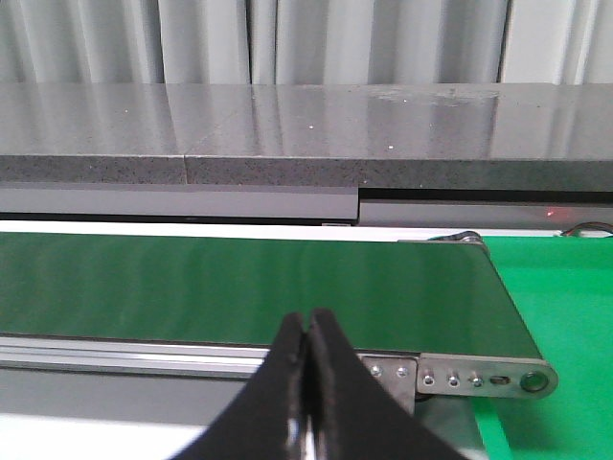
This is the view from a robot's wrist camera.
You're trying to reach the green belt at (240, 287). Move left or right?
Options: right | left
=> left
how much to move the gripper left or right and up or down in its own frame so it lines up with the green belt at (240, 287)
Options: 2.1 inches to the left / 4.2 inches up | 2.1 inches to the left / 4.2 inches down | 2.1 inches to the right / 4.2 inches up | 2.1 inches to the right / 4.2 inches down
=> 2.1 inches to the left / 4.2 inches down
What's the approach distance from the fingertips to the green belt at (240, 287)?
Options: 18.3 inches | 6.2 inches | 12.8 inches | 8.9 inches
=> 8.9 inches
